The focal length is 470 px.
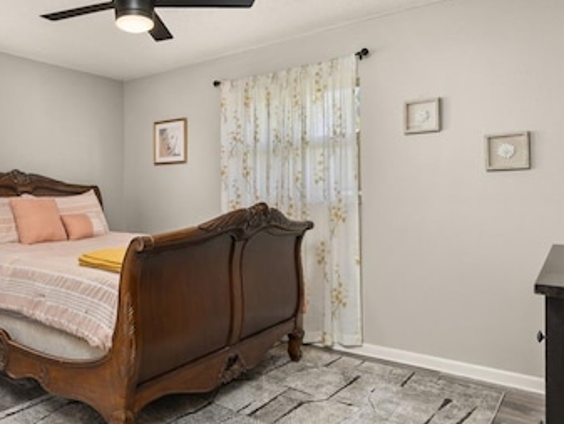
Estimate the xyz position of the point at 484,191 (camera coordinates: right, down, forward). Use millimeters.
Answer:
(1300, -131, 3478)

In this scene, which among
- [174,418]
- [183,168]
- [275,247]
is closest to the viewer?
[174,418]

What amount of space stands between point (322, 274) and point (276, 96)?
5.10 feet

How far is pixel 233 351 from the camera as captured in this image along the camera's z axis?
2.77m

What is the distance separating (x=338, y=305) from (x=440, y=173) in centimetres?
124

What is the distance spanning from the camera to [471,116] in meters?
3.51

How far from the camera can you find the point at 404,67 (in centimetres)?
372

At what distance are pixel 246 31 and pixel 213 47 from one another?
500 millimetres

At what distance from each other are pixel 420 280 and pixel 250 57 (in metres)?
2.42

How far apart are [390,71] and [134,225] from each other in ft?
10.3

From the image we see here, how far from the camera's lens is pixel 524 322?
11.0 feet

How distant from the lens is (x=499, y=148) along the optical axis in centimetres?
342

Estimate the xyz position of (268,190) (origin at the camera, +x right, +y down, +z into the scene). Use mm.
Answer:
(-147, -191, 4229)

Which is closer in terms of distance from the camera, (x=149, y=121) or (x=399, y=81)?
(x=399, y=81)

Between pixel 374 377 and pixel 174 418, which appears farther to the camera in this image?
pixel 374 377

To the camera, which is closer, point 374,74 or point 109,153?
point 374,74

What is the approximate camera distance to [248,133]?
14.1 feet

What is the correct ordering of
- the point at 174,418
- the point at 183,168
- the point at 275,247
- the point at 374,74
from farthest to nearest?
the point at 183,168 > the point at 374,74 > the point at 275,247 > the point at 174,418

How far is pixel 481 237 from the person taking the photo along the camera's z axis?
3487 mm

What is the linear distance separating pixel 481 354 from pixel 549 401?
238 centimetres

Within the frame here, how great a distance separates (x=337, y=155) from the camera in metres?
3.92

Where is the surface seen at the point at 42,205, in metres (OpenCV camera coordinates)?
(-2.04, -0.06, 3.74)

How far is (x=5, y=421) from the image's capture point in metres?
2.32
